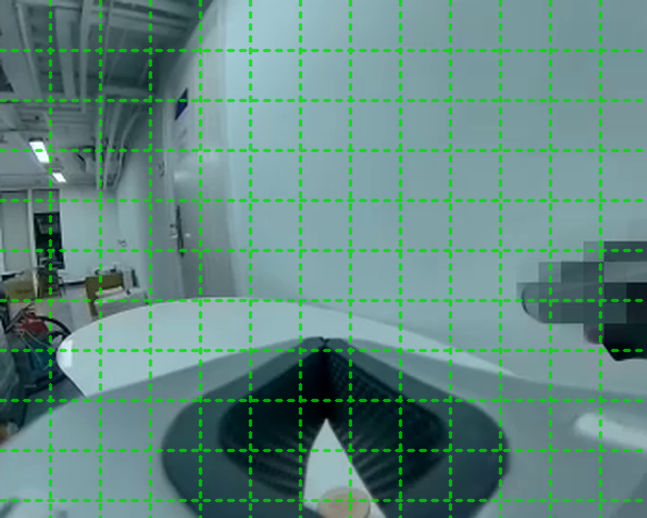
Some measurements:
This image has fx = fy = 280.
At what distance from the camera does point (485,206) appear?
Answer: The depth is 42.0cm.
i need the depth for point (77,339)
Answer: Depth: 58.7cm.
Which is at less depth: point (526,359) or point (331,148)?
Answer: point (526,359)
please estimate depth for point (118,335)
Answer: Somewhere near 63.0cm.
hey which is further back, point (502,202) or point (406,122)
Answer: The more distant is point (406,122).
